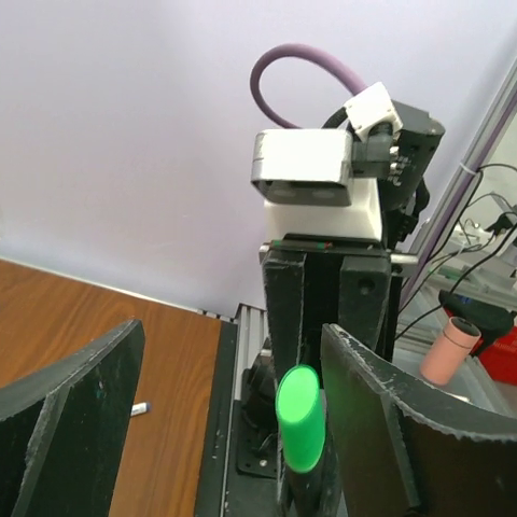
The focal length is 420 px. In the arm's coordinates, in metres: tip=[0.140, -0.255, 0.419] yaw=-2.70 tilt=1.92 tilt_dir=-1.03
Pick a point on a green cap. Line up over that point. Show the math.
Green cap: at (297, 397)
Where the gripper would land: below the picture
Offset right in the picture ~ 0.030 m
Offset up in the picture ~ -0.007 m, ignoring height (the point only appears above the landing spot because of the viewpoint)
Picture right, in the arm's axes = (cos(yaw), sin(yaw)) = (cos(-2.70), sin(-2.70)) = (-0.904, -0.427)
Picture up, in the arm's axes = (-sin(yaw), cos(yaw)) = (0.427, -0.904)
Move = offset right * picture right + offset up * picture up = 0.030 * (-0.904, -0.427) + (-0.007) * (0.427, -0.904) = (-0.030, -0.006) m
Goal = tip + move = (0.140, -0.255) + (-0.030, -0.006) = (0.110, -0.261) m
Distance to move = sqrt((-0.030)**2 + (-0.006)**2) = 0.031 m
Already lined up (within 0.02 m)? 0.031 >= 0.02, so no
